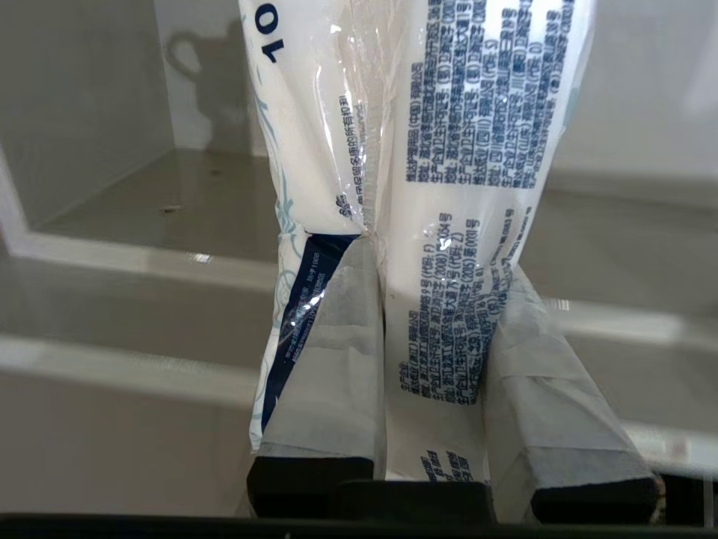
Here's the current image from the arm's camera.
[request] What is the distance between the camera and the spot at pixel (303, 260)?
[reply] 0.150 m
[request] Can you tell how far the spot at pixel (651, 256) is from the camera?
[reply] 0.274 m
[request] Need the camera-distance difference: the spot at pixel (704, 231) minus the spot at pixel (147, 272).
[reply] 0.047 m
